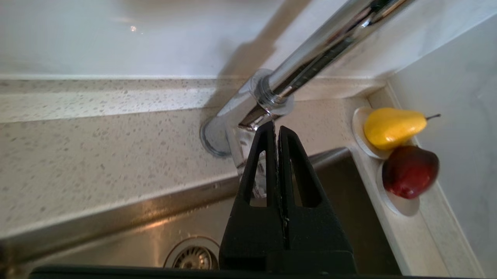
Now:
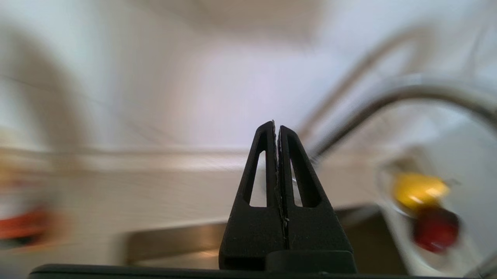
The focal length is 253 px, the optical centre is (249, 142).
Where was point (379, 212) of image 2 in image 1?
[350, 158]
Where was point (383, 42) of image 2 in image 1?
out of view
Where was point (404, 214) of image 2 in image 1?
[375, 156]
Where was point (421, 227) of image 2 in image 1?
[398, 172]
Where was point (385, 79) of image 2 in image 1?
out of view
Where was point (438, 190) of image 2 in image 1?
[418, 128]
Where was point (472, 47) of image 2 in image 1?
out of view
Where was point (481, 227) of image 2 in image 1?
[452, 164]
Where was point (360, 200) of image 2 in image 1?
[329, 144]
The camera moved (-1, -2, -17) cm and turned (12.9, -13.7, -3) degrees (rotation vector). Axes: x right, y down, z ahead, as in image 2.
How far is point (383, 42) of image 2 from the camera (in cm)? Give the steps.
Match in image 1: out of view, so can't triangulate
Depth by eye ≈ 29.3 cm
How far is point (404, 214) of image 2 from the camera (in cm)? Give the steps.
Match in image 1: (375, 156)
Lens distortion: small
Without the rotation = (375, 156) rotated by (-12.9, 13.7, 3) degrees = (469, 233)
Parallax in x = 469 − 404 = 65 px
Pixels from centre = 469 − 249 = 220 px
Depth = (focal length × move right − pixels from centre × move ahead) / parallax = (253 × (-1) − 220 × (-17)) / 65 = (-253 − (-3740)) / 65 = 3487 / 65 = 53.6 cm
